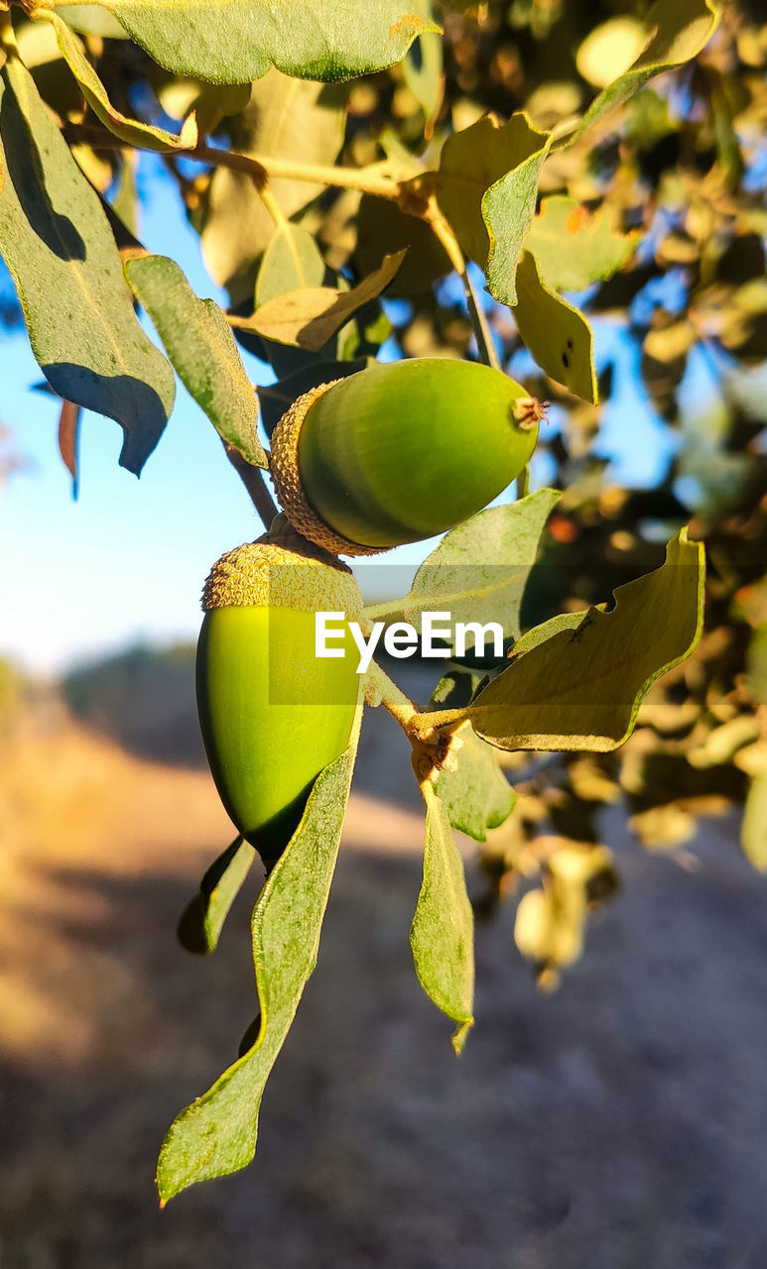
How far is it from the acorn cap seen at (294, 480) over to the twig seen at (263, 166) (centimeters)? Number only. 4.1
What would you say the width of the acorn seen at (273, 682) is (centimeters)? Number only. 1.6
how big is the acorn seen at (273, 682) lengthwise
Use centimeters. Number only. 3.4
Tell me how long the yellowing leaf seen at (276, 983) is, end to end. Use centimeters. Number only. 4.2
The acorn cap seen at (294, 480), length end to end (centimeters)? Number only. 1.5
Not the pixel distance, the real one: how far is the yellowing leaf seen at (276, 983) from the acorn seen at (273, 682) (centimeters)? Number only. 2.9
